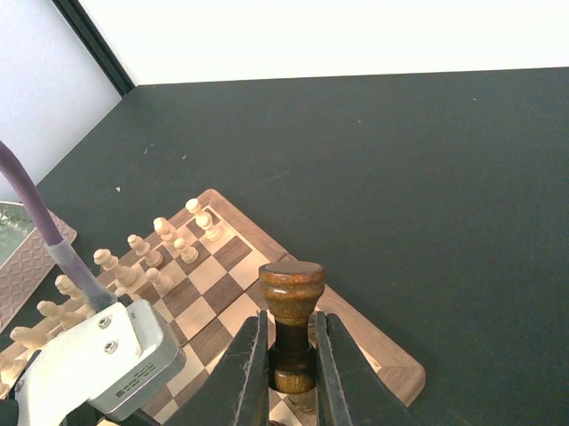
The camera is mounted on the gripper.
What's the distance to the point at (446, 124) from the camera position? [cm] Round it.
around 39 cm
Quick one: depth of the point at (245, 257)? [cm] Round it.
around 32 cm
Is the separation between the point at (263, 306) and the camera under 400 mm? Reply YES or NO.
YES
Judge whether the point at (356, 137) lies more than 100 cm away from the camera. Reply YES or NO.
NO
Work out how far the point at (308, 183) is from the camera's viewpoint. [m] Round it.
around 0.40 m
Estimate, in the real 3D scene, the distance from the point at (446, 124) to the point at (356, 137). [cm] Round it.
around 10 cm
